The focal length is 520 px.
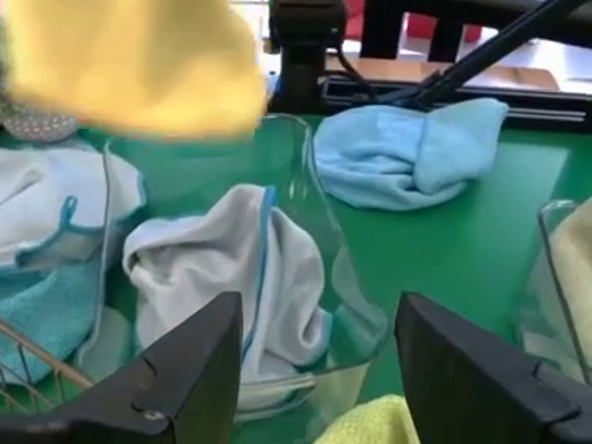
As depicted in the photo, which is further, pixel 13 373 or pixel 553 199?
pixel 553 199

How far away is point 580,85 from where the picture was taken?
718mm

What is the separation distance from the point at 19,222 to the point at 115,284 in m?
0.104

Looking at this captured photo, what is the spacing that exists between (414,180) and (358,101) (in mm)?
178

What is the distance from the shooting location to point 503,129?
2.076 ft

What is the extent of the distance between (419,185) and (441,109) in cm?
12.5

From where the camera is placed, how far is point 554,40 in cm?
79.6

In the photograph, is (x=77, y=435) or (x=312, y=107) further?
(x=312, y=107)

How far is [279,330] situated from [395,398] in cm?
9.8

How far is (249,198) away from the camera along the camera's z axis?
13.38 inches

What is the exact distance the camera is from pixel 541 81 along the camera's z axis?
2.396ft

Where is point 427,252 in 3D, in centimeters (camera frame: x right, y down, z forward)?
(11.8, 2.7, 47.5)

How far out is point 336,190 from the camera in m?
0.525

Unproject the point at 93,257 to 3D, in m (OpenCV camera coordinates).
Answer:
(-0.164, 0.028, 0.404)

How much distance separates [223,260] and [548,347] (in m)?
0.243

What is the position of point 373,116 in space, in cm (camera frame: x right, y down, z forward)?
(8.5, -11.7, 58.5)

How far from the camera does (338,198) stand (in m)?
0.527

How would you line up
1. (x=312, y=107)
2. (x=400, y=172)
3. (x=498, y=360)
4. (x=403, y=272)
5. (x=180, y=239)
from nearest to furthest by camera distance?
(x=498, y=360) < (x=180, y=239) < (x=403, y=272) < (x=400, y=172) < (x=312, y=107)

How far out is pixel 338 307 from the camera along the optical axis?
1.267 ft

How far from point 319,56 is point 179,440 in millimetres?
597

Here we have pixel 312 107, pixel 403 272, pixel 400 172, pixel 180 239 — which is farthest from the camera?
pixel 312 107

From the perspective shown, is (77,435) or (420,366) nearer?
(77,435)

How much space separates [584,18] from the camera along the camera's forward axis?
0.761m
